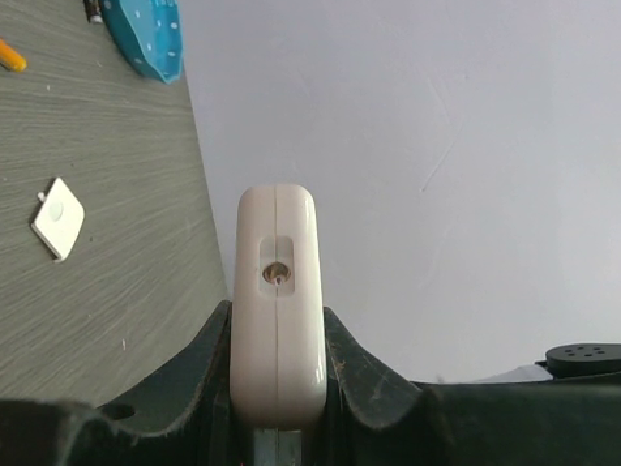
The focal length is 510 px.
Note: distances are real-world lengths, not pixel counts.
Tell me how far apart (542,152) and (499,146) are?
0.201 ft

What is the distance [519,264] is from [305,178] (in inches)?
13.56

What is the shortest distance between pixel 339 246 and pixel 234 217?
164mm

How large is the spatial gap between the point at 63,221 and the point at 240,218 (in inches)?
10.22

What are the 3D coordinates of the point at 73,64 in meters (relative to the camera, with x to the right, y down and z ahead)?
(-0.177, -0.126, 0.378)

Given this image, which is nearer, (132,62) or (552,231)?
(132,62)

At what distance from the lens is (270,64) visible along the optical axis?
0.724 m

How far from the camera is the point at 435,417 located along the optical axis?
0.130 feet

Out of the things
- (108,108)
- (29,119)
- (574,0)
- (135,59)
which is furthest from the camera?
(574,0)

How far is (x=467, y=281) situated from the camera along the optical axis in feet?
2.565

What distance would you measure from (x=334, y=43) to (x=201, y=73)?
0.191m

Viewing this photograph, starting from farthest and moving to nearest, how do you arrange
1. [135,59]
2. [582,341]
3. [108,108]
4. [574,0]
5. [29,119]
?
[582,341] → [574,0] → [135,59] → [108,108] → [29,119]

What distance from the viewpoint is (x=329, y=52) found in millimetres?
722

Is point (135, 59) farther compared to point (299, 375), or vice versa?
point (135, 59)

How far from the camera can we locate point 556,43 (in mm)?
717

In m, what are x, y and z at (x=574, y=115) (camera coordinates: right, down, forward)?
(0.370, -0.164, 0.735)

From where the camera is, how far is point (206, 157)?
2.432 ft

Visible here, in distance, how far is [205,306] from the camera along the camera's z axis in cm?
62.7

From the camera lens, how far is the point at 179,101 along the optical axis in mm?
649

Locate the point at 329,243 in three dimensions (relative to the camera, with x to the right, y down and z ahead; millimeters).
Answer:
(28, 16, 773)

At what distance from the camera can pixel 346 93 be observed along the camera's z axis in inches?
28.82

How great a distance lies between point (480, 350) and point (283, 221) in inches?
30.28

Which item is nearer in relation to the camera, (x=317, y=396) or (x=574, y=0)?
(x=317, y=396)
